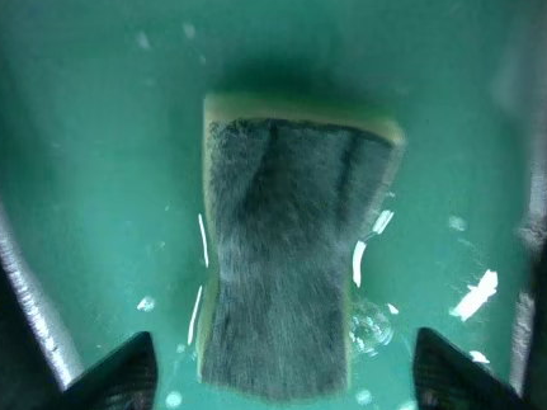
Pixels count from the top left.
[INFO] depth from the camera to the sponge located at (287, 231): 116 mm
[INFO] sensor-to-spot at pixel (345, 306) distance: 131 mm
